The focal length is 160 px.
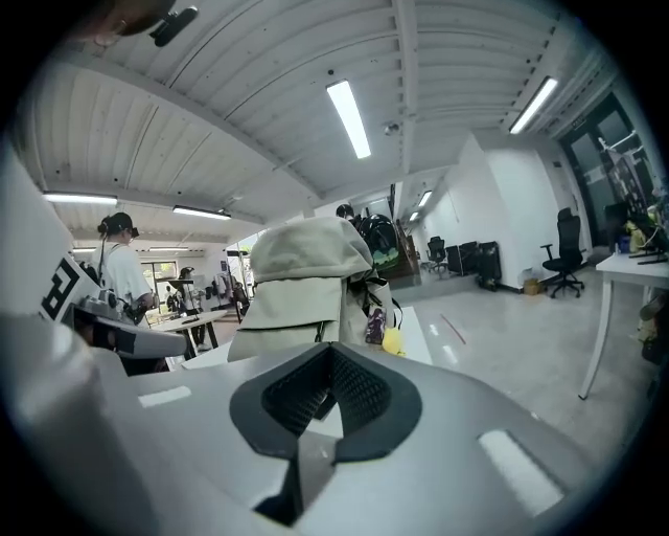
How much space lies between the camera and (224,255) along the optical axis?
432.5 cm

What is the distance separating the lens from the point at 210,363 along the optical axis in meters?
0.407

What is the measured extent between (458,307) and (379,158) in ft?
9.846

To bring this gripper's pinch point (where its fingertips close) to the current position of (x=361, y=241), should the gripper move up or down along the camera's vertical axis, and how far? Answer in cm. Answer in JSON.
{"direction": "up", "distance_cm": 10.7}

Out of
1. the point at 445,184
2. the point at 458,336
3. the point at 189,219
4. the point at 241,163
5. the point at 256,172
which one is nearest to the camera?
the point at 458,336

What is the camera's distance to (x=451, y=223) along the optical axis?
139.98 inches

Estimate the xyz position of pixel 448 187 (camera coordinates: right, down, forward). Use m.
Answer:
(2.895, -1.954, 3.199)

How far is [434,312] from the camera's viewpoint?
2250mm

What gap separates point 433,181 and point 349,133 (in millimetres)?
3384

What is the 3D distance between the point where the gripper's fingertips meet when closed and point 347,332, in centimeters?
23.0

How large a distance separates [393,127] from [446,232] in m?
3.536

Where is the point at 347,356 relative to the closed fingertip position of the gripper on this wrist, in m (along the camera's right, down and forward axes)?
(0.015, -0.002, -0.025)

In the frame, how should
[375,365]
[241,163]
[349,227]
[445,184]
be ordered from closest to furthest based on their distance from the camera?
[375,365] → [349,227] → [241,163] → [445,184]

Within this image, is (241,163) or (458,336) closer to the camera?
(458,336)

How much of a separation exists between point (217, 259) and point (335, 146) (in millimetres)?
4515

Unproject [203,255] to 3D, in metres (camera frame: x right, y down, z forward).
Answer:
(-4.064, -0.302, 4.078)

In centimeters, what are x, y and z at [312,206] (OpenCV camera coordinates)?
(-52.3, -141.7, 363.2)

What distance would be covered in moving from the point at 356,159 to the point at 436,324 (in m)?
3.015

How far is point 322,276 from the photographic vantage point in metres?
0.315

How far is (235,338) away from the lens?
300 millimetres

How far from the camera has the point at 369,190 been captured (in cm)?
325.7

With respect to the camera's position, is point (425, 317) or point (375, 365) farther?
point (425, 317)

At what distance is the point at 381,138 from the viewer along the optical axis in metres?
2.082

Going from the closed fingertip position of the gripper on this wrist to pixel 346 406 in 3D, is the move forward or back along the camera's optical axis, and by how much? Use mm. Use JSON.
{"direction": "back", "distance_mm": 30}

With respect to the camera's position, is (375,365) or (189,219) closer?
(375,365)

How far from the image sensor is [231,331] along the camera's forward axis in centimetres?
305.2

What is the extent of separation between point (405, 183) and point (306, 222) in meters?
3.902
